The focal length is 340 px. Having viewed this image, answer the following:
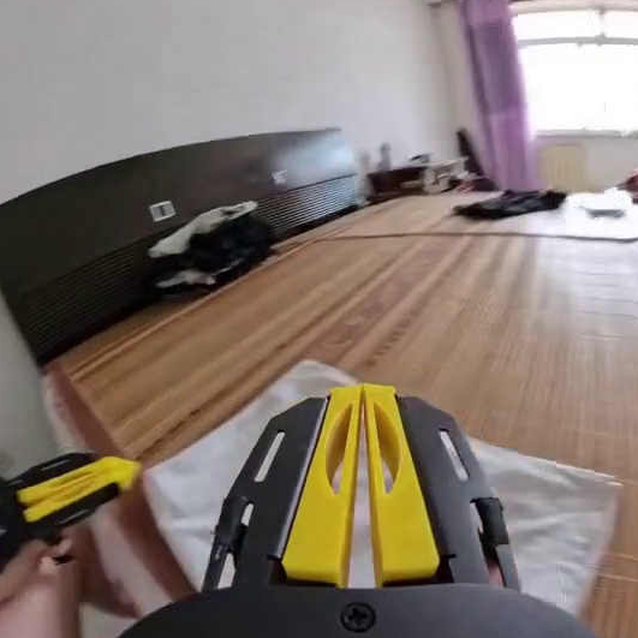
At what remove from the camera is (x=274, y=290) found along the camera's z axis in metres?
1.071

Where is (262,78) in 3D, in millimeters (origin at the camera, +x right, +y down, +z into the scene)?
(-434, -1666, 2039)

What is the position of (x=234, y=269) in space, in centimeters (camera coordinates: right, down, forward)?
(-33.0, -19.4, 130.9)

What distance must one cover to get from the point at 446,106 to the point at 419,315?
4810 mm

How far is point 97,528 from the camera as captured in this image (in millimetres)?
390

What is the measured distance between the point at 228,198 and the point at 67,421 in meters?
1.494

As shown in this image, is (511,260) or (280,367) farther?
(511,260)

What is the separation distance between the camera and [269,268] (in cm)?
132.0

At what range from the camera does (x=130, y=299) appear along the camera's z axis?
4.740 ft

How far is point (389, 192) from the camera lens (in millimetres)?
2708

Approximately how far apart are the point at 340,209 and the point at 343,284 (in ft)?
5.759

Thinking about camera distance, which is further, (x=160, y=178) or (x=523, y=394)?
(x=160, y=178)

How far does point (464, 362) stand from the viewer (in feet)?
1.638

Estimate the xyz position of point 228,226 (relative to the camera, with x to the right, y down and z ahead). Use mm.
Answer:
(-350, -356, 1269)

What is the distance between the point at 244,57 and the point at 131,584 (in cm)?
266.1

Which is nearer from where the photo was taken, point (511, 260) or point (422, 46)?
point (511, 260)

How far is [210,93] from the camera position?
1787mm

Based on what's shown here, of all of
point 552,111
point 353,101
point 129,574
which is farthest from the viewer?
point 552,111

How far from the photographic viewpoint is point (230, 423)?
1.647ft

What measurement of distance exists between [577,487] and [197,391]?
62.9cm

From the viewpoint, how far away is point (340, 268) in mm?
1103

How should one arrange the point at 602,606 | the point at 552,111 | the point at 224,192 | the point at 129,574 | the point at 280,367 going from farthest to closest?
the point at 552,111 > the point at 224,192 > the point at 280,367 > the point at 129,574 > the point at 602,606

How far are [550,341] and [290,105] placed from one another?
2.457m
